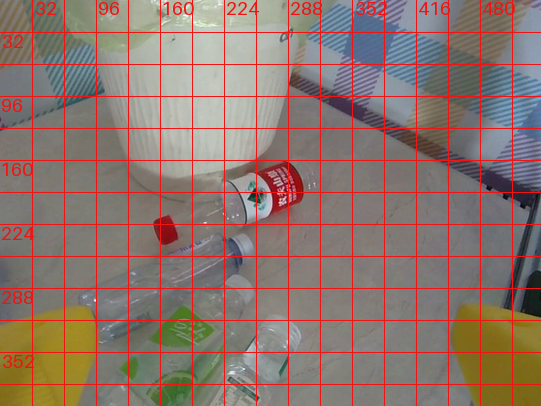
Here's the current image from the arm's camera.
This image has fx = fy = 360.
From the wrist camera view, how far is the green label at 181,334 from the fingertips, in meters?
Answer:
0.245
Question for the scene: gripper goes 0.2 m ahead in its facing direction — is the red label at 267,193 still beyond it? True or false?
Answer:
True.
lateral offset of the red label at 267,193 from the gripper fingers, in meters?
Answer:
left by 0.004
